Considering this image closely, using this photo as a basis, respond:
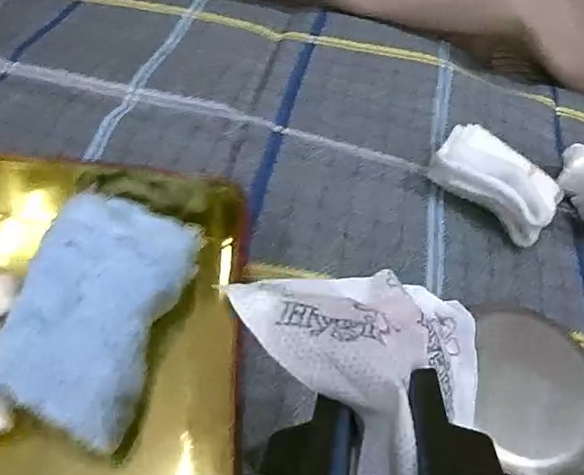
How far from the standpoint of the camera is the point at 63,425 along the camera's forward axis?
181 mm

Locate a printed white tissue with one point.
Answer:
(360, 343)

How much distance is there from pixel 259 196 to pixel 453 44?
0.232 m

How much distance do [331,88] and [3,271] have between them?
0.801 feet

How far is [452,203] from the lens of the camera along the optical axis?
0.328m

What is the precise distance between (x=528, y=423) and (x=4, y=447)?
0.712 feet

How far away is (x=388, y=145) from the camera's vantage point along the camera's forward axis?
1.148 ft

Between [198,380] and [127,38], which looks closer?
[198,380]

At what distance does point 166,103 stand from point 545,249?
0.258 m

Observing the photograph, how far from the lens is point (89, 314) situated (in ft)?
0.678

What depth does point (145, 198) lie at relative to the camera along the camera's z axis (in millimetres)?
248

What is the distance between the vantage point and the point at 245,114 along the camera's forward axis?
34.6 cm

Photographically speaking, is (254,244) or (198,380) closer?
(198,380)

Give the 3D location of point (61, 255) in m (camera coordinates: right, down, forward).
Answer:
(-0.100, 0.008, 0.223)

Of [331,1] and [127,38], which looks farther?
[331,1]

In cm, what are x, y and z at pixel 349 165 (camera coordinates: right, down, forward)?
(3.5, -4.4, 33.3)

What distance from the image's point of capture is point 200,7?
41.4 cm

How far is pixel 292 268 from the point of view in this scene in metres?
0.280
